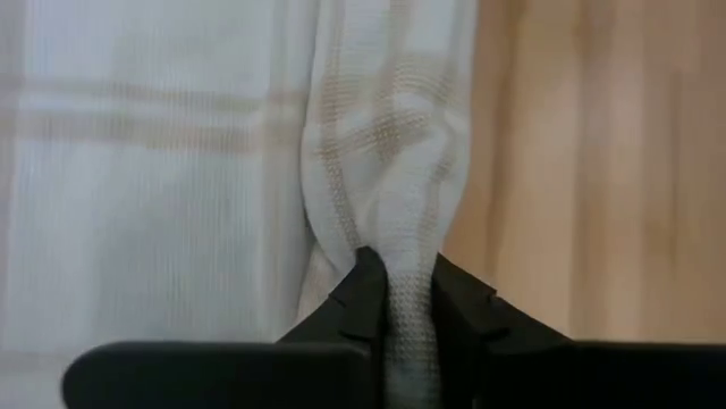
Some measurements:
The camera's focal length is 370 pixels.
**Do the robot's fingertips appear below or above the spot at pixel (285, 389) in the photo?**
above

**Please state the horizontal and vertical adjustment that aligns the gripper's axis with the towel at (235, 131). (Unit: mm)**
left by 58 mm, up by 36 mm

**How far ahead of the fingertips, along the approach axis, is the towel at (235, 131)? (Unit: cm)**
about 3.9 cm

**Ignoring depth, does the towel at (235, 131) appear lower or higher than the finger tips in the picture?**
higher

